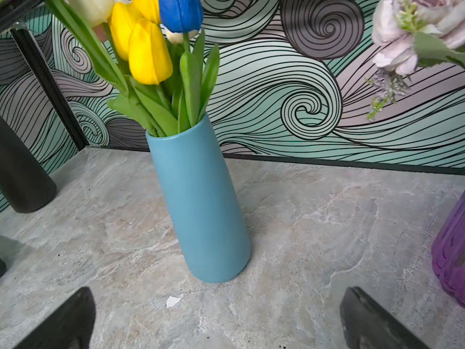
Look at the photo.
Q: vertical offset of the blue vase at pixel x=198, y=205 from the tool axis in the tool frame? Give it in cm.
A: 9.0 cm down
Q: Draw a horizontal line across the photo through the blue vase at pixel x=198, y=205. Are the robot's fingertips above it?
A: no
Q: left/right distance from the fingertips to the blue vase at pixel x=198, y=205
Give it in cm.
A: 1.9 cm to the left
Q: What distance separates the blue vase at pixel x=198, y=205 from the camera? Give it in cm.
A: 29.0 cm
